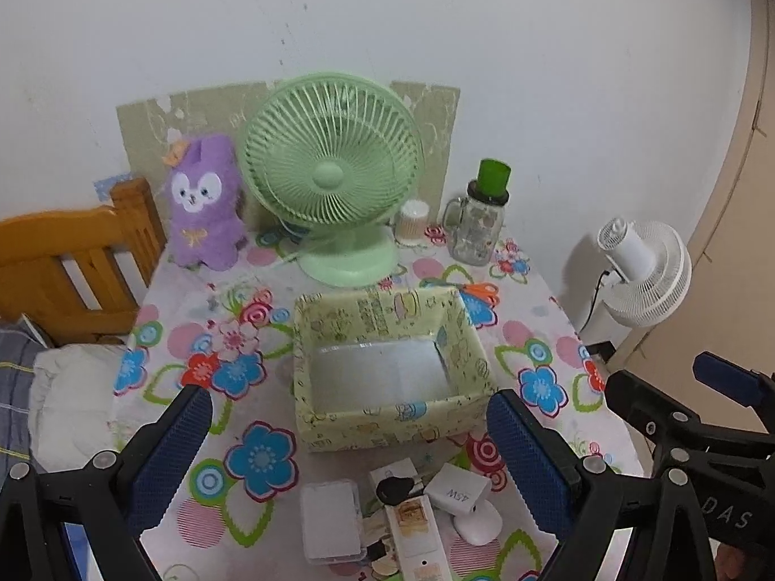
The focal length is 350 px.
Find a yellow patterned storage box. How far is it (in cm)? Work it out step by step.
Location: (342, 324)
Edge pixels: (386, 290), (398, 443)
Span in the image = √((398 - 386)² + (443 - 290)²) = 153 px
True span ≈ 17.4 cm
Distance from the camera = focal length · true span / span in the image = 350 · 17.4 / 153 = 39.8 cm
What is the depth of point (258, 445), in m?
0.357
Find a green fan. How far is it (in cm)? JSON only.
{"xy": [329, 153], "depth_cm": 35.0}
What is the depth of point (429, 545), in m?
0.256
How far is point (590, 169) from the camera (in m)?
0.638
